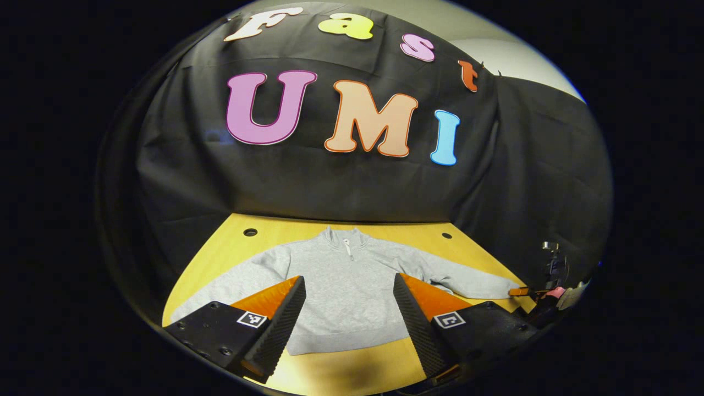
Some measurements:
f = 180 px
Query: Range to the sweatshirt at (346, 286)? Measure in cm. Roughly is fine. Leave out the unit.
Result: 39
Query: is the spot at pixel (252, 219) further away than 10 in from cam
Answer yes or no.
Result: yes
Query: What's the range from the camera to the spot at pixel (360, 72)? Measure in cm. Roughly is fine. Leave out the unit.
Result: 45
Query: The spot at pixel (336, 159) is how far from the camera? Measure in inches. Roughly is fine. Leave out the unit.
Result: 23
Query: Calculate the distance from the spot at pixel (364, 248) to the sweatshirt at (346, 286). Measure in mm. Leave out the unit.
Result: 183
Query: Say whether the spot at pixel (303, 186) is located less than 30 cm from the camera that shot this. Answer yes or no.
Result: no
